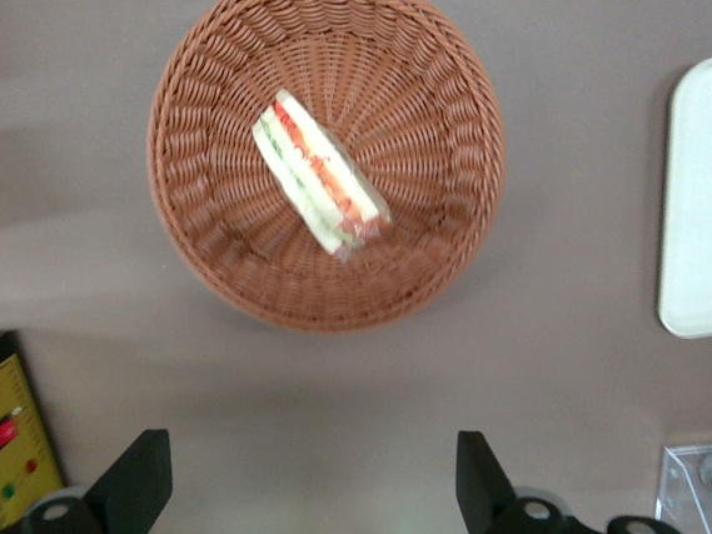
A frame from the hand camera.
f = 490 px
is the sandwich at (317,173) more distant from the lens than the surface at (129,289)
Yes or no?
No
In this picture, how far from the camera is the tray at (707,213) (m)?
0.467 metres
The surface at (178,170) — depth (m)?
0.417 metres
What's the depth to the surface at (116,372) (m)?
0.518 metres
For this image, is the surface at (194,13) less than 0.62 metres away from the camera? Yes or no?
Yes
